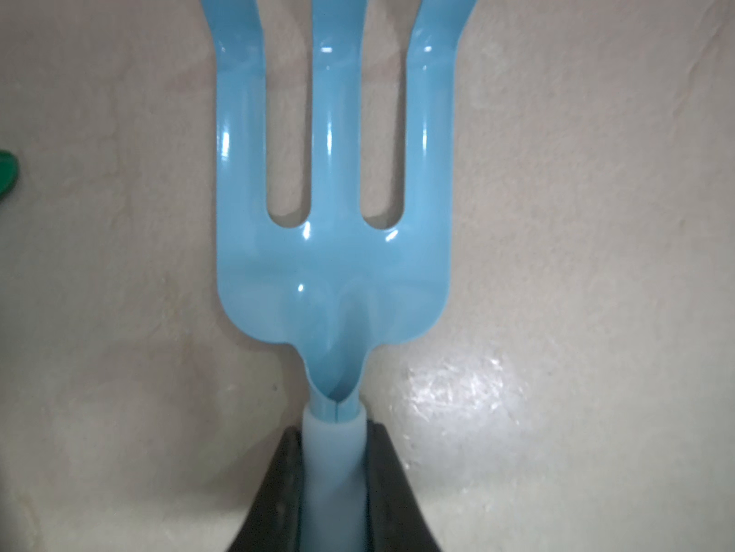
Seen from the camera, pixel (x=518, y=385) lies at a depth of 10 cm.
From the lens, pixel (x=81, y=243) is about 8 cm away.
Along the camera's viewing axis, pixel (x=67, y=22) is 7 cm out.
In this image, the depth of pixel (x=627, y=298) is roughly 10 cm.
Pixel (x=81, y=243) lies at a distance from pixel (x=183, y=454) of about 6 cm.
Pixel (x=284, y=24) and pixel (x=518, y=385) are 12 cm apart.
